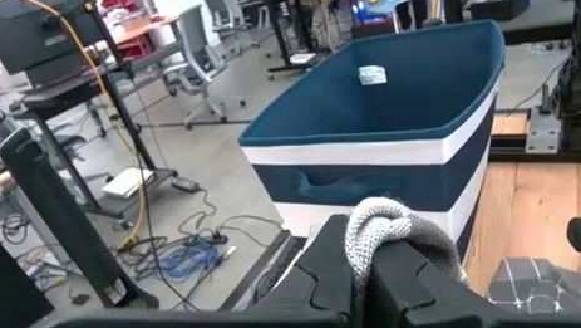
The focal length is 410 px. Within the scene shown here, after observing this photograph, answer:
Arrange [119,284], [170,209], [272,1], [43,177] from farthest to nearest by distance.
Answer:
[272,1]
[170,209]
[119,284]
[43,177]

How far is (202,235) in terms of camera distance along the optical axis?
8.652 feet

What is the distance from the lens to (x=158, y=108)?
209.37 inches

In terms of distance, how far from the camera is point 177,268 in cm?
242.6

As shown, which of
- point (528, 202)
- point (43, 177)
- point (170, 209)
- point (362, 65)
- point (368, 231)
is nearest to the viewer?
point (368, 231)

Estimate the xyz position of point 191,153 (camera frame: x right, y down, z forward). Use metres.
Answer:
(-0.939, -0.096, 3.945)

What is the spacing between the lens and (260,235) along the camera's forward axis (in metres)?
2.455

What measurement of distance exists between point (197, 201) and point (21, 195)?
1.128 m

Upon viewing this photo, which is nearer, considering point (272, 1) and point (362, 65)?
point (362, 65)

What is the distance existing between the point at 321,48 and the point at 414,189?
4338 mm

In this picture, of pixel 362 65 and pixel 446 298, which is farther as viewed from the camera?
pixel 362 65

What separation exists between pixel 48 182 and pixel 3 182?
55.2cm

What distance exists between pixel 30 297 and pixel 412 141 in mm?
2684

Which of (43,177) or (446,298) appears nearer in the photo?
(446,298)

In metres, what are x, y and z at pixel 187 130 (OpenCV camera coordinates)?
(-1.145, -0.380, 4.634)

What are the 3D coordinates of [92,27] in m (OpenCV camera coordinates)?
(-1.285, -0.890, 2.706)

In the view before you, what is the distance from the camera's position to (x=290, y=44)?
4869mm

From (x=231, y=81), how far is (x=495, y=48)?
4.873m

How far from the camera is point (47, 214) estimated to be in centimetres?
179.9

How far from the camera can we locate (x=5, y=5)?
2.392 meters

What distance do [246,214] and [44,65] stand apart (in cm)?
155.4

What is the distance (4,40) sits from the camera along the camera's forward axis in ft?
7.869

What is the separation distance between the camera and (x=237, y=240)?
248.4 cm
